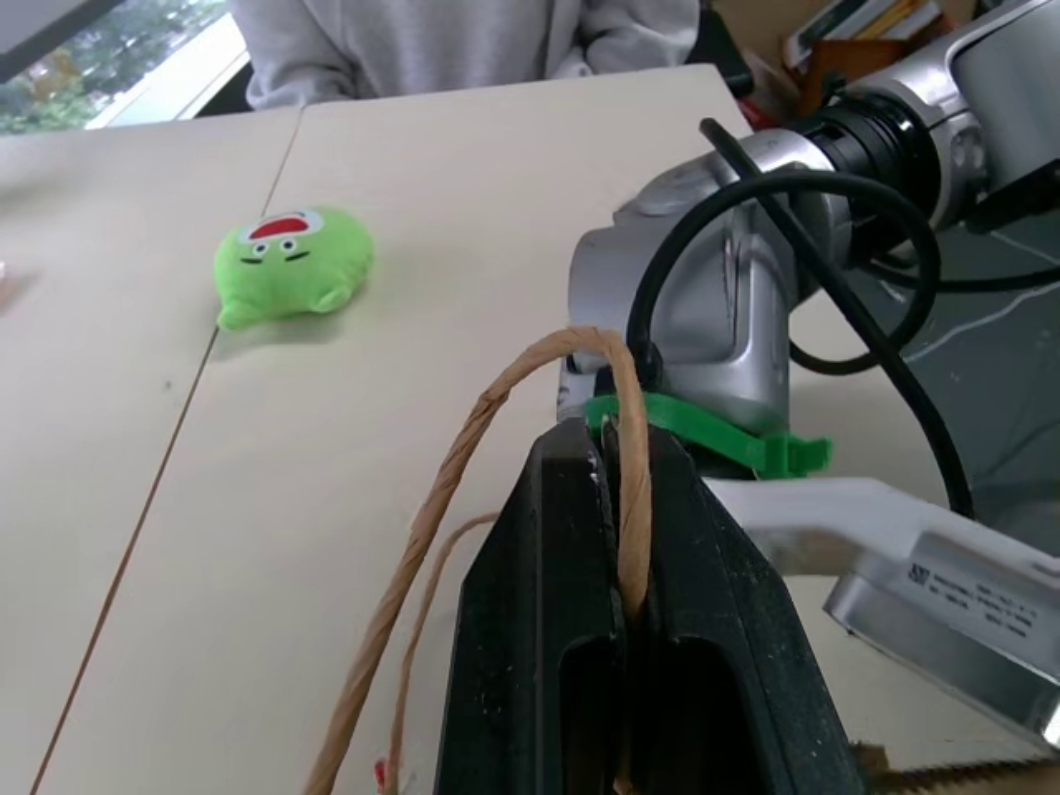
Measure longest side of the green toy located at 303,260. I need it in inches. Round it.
4 in.
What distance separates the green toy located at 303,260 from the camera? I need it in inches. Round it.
15 in.
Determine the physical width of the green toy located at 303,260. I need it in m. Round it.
0.06 m.
